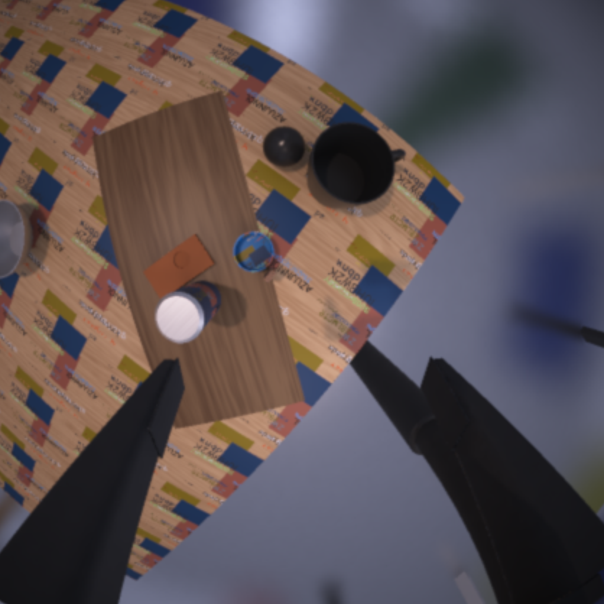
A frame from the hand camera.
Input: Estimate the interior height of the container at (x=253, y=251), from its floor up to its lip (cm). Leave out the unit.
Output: 2.1
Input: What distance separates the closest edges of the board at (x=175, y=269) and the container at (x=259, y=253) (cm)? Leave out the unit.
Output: 3.1
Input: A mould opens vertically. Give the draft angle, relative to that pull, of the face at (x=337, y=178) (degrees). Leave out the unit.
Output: 90
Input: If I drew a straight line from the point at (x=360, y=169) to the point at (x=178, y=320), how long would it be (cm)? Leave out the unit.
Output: 31.4
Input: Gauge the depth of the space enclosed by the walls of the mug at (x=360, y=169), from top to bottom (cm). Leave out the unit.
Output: 9.3
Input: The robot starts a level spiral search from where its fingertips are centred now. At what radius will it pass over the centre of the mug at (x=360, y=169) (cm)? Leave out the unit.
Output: 16.5
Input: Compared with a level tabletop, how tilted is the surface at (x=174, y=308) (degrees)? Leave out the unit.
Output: 0
